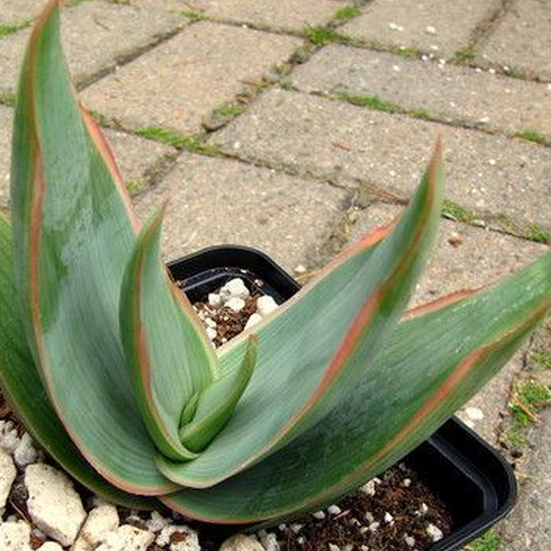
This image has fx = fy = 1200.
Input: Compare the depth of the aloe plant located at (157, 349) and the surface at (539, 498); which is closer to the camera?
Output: The aloe plant located at (157, 349)
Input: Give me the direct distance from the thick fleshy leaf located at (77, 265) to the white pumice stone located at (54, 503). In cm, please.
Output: Around 8 cm
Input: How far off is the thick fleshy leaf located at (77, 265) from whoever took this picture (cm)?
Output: Around 31 cm
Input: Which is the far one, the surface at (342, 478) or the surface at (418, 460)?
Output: The surface at (418, 460)
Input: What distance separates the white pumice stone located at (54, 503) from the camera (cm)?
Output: Around 34 cm
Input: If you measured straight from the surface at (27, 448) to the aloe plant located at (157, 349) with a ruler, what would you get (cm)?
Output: Around 6 cm
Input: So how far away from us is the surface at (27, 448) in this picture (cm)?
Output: Around 36 cm
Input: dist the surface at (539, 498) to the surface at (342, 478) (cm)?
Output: Around 18 cm
